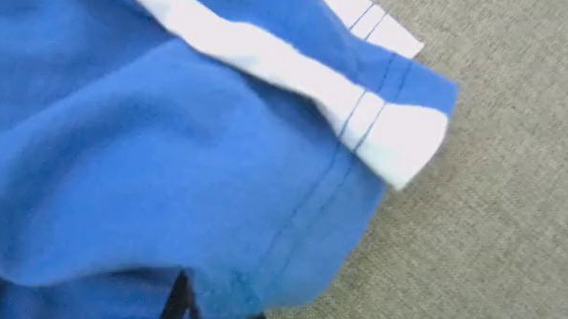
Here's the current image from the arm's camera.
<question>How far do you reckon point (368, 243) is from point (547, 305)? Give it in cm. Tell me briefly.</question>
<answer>Approximately 6.5 centimetres.</answer>
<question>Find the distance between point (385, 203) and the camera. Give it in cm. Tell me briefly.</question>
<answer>Around 15.8 centimetres.</answer>
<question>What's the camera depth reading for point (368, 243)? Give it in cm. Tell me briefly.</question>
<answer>It's about 15.3 centimetres away.</answer>
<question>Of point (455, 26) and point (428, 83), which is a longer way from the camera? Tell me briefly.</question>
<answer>I think point (455, 26).</answer>
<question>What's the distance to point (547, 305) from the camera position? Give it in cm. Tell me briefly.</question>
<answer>I'd say 16.3 centimetres.</answer>
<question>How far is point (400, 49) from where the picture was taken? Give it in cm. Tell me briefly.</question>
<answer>It's about 17.1 centimetres away.</answer>
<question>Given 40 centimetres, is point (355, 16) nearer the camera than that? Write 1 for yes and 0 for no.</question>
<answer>1</answer>
